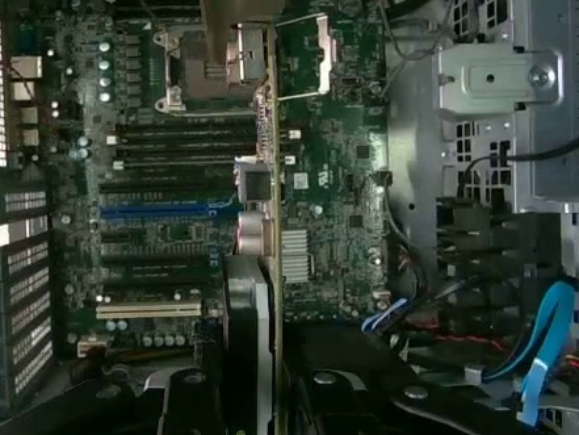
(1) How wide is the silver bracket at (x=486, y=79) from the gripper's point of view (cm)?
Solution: approx. 5 cm
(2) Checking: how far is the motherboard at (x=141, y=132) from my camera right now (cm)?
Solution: approx. 43 cm
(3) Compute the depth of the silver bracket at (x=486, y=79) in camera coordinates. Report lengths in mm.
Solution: approx. 358 mm
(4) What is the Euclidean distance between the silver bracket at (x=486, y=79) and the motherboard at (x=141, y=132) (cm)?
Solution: approx. 26 cm
